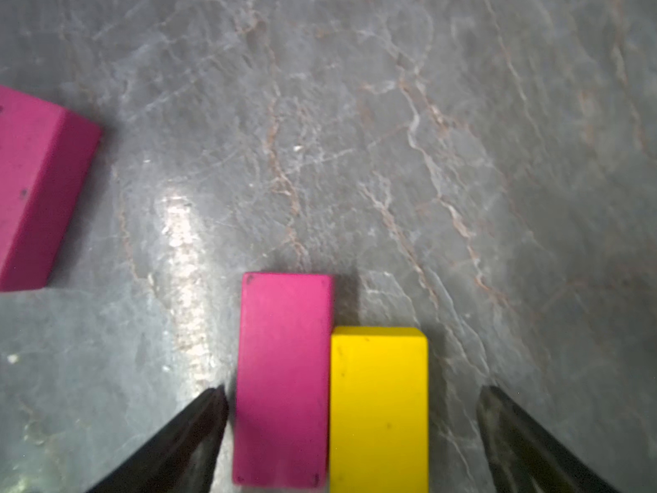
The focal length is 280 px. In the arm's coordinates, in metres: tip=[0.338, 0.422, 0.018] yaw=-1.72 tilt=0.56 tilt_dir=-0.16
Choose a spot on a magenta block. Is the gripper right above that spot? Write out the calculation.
Magenta block: pixel (282, 378)
Going straight down, the gripper lands at: (354, 401)
Error right in the image ~ -0.022 m
Error up in the image ~ 0.010 m
Image right, in the arm's axes = (cos(yaw), sin(yaw)) = (cos(-1.72), sin(-1.72)) = (-0.149, -0.989)
Image up, in the arm's axes = (-sin(yaw), cos(yaw)) = (0.989, -0.149)
Move = error right * image right + error up * image up = -0.022 * (-0.149, -0.989) + 0.010 * (0.989, -0.149) = (0.013, 0.020) m
New position = tip + move = (0.338, 0.422) + (0.013, 0.020) = (0.351, 0.442) m
Length of the move = sqrt(0.013**2 + 0.020**2) = 0.024 m
Lined up (within 0.02 m)? 0.024 >= 0.02, so no
